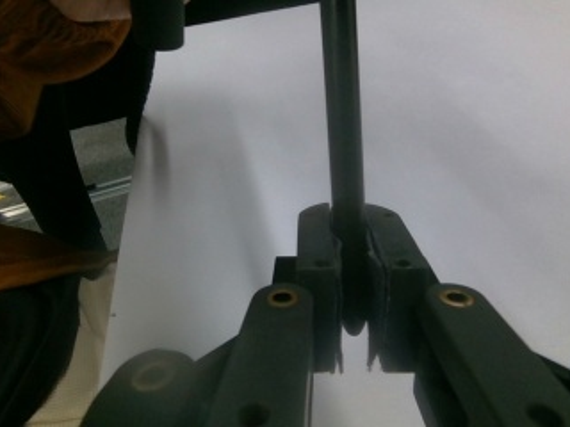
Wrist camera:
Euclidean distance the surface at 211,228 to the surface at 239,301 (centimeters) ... 5.6
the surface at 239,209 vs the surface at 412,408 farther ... surface at 239,209
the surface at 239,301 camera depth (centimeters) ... 19.1
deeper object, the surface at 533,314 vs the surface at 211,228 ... surface at 211,228
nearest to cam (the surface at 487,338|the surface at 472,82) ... surface at 487,338
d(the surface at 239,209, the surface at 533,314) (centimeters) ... 16.3
